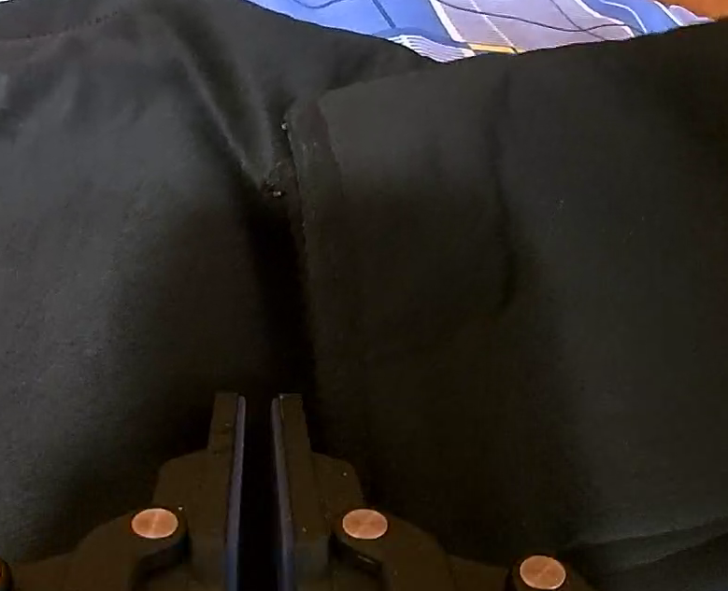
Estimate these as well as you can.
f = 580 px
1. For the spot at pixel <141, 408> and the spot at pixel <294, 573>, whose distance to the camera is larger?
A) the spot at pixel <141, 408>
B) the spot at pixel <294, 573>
A) the spot at pixel <141, 408>
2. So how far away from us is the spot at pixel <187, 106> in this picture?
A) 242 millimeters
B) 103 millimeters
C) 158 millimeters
C) 158 millimeters
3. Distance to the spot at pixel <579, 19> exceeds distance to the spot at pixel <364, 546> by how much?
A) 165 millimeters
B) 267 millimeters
B) 267 millimeters
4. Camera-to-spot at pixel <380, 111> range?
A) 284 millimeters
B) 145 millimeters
B) 145 millimeters
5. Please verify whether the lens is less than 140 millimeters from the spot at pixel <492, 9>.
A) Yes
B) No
B) No
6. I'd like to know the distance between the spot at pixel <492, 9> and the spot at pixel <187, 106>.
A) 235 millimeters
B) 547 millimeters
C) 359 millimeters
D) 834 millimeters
A) 235 millimeters
